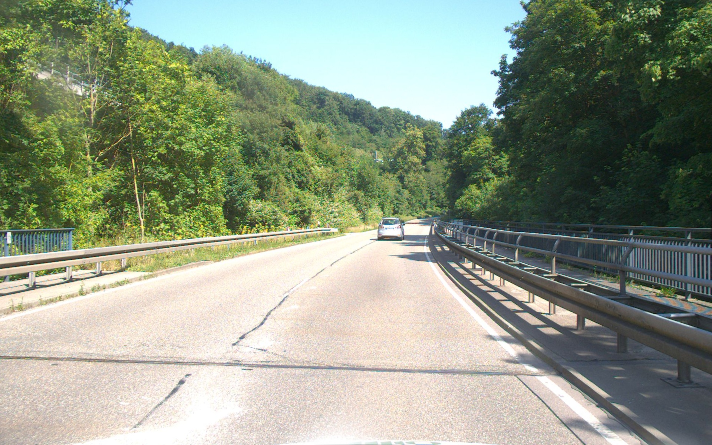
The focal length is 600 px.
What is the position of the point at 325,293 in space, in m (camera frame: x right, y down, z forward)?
(-0.73, 1.43, 12.04)

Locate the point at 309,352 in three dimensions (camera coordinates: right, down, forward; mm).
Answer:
(-613, 1484, 6980)

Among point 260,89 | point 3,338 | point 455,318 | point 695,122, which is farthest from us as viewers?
point 260,89

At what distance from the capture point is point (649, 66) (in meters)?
15.3

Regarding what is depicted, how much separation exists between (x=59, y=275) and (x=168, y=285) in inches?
102

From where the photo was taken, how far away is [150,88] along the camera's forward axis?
22383 millimetres

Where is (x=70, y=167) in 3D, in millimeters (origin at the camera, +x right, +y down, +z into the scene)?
(-8429, -1427, 17317)

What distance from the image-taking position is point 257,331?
316 inches

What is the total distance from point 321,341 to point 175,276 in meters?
8.43

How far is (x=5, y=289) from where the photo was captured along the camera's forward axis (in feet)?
34.2

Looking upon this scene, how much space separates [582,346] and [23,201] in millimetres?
13434

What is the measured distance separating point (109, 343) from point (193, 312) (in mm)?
2377

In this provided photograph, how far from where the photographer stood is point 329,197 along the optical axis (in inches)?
2623

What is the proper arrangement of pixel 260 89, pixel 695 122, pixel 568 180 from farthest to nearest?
pixel 260 89 > pixel 568 180 > pixel 695 122

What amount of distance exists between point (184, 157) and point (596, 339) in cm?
2307

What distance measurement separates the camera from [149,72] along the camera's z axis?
22118 millimetres

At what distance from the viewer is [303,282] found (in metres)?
13.9

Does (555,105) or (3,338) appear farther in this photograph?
(555,105)

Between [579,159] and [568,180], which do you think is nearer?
[568,180]

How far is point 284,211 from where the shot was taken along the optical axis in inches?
2130

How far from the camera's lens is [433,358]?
6675mm

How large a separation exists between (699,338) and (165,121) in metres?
21.2

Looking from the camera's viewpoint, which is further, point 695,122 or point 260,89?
point 260,89
